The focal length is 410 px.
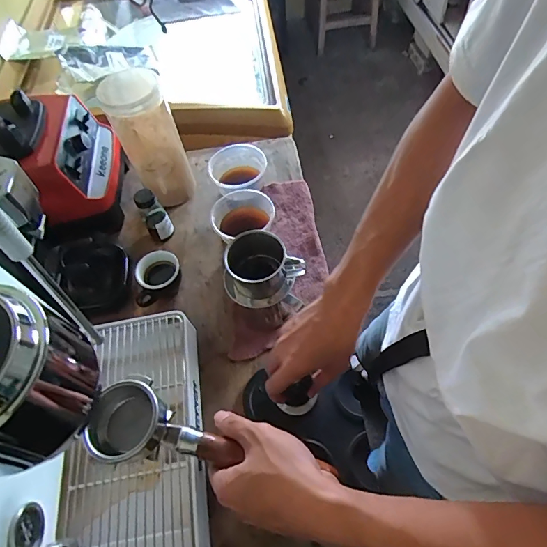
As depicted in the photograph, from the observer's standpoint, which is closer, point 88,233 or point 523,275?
point 523,275

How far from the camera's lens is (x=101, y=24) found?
122.5 centimetres

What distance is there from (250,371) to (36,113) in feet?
1.631

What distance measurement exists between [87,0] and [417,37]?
5.698ft

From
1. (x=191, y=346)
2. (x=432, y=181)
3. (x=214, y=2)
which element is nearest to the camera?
(x=432, y=181)

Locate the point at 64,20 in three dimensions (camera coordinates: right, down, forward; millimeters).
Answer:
(-579, -702, 1128)

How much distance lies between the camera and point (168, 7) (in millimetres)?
1070

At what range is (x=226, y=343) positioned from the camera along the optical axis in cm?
58.5

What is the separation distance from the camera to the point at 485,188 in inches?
10.98

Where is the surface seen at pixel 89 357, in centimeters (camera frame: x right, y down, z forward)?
(-14.2, 6.5, 31.6)

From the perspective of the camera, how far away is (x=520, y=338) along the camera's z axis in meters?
0.243

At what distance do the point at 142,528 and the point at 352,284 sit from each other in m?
0.338

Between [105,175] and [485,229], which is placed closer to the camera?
[485,229]

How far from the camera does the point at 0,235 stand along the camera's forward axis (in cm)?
30.9

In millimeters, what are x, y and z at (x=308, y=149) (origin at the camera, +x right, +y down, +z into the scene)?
(164, -580, 1892)

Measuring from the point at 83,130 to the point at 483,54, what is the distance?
579 millimetres

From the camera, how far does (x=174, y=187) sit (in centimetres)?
69.1

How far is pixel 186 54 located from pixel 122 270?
83.5cm

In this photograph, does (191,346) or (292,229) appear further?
(292,229)

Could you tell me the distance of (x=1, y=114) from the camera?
0.597 meters

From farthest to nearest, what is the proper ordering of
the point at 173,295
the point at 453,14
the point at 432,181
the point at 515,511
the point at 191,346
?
1. the point at 453,14
2. the point at 173,295
3. the point at 191,346
4. the point at 432,181
5. the point at 515,511

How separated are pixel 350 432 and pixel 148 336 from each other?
285mm

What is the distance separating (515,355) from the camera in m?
0.249
